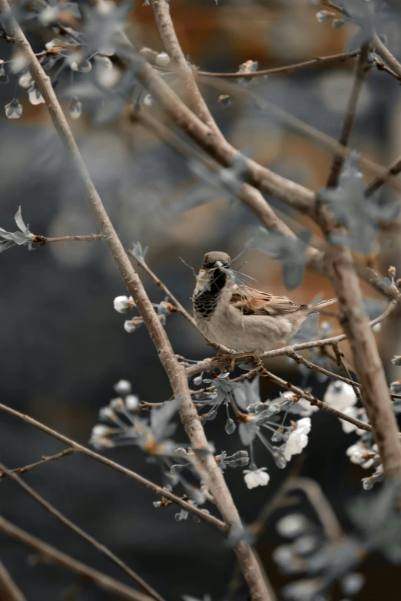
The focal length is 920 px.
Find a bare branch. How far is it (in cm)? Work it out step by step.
Location: (284, 349)
Endpoints: (187, 374), (396, 306)
Apparent size = √((396 − 187)² + (374 − 306)²) = 220 px
Actual size ≈ 16.3 cm
Distance = focal length × actual size ÷ apparent size = 920 × 16.3 ÷ 220 = 68.2 cm
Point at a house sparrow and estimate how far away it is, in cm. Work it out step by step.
Location: (243, 311)
Endpoints: (194, 291), (297, 331)
Apparent size = √((297 − 194)² + (331 − 291)²) = 110 px
Actual size ≈ 10.4 cm
Distance = focal length × actual size ÷ apparent size = 920 × 10.4 ÷ 110 = 87.0 cm
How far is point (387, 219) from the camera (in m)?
0.477
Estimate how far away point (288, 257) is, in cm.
48.1
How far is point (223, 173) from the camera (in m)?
0.483
